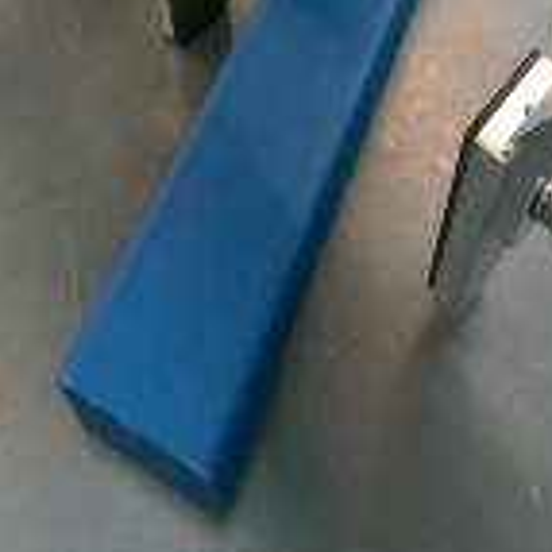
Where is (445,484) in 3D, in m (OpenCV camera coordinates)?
(0.034, 0.031, 0.122)

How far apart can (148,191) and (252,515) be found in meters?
0.064

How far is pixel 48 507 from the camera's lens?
0.392 feet

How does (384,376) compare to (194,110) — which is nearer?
(384,376)

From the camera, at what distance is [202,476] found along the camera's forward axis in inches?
4.04

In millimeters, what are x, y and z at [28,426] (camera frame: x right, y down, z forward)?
(-51, 23, 126)

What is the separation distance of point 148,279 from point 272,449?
3.6cm

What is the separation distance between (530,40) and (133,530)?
14.3 centimetres

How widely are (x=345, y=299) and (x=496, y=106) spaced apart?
0.046 m

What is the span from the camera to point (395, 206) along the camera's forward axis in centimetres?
14.7

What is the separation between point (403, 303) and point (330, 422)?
0.091 feet

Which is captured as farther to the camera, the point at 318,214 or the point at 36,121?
the point at 36,121

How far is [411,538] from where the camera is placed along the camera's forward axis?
11.8 centimetres

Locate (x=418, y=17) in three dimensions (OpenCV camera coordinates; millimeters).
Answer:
(42, -57, 172)

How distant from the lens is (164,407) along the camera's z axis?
10.6 centimetres

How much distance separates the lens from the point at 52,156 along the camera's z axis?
0.496 feet

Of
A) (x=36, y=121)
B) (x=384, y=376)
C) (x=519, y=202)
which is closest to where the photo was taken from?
(x=519, y=202)

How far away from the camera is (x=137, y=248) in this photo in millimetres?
118

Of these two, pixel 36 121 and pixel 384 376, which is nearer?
pixel 384 376

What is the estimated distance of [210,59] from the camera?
164 mm

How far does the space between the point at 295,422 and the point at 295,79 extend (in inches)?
2.24

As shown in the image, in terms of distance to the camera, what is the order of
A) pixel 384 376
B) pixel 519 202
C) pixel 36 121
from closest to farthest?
pixel 519 202 → pixel 384 376 → pixel 36 121

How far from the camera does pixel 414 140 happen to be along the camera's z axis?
15.5cm
